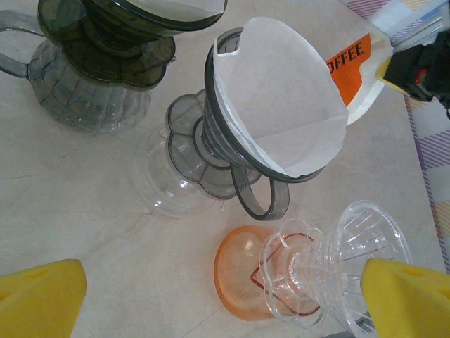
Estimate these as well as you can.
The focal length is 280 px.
Operator: In the gripper's own coordinates, how far up or down is the paper at [283, 108] from its approach axis (cm)?
Robot: up: 2.4 cm
Operator: In the gripper's own coordinates, how far up or down is the handle at [13, 20] from its approach axis (cm)?
Robot: up: 8.2 cm
Operator: Operator question: is the paper at [283, 108] to the gripper's left in this view? (Y/N)
Robot: N
Operator: How much approach distance remains between the fingertips and the paper at [283, 108] (cm)?
Robot: 13.4 cm
